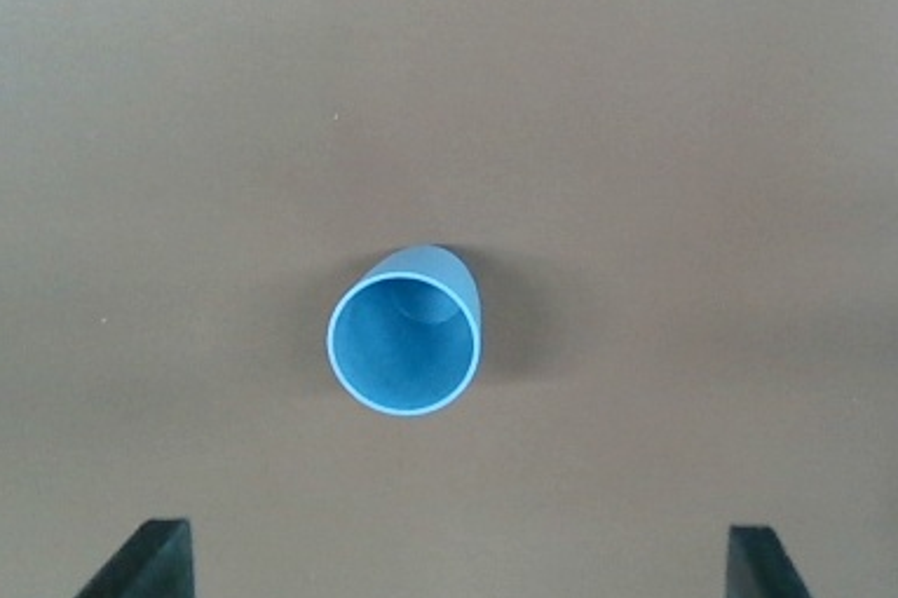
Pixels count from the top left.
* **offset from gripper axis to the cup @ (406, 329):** left 0.06 m, down 0.06 m
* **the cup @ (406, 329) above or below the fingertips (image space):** above
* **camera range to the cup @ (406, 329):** 0.56 m
